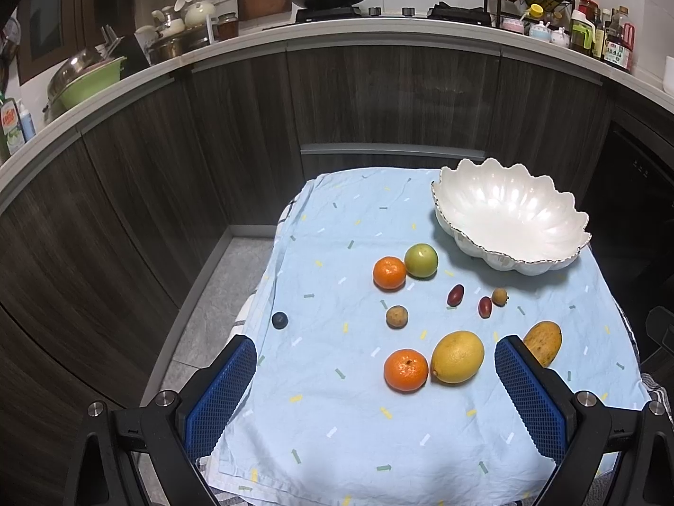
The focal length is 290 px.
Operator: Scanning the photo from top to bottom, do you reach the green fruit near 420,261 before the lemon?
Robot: Yes.
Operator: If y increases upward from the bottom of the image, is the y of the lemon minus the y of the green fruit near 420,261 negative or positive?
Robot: Negative.
